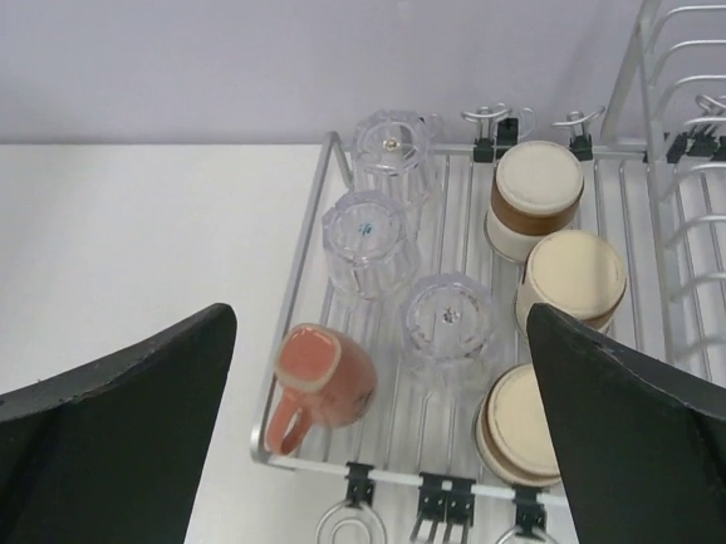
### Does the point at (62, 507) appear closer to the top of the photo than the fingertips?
No.

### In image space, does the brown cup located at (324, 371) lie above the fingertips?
No.

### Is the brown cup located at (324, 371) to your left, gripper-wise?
Yes

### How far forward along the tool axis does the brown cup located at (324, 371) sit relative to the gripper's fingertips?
Roughly 6.4 centimetres ahead of the tips.

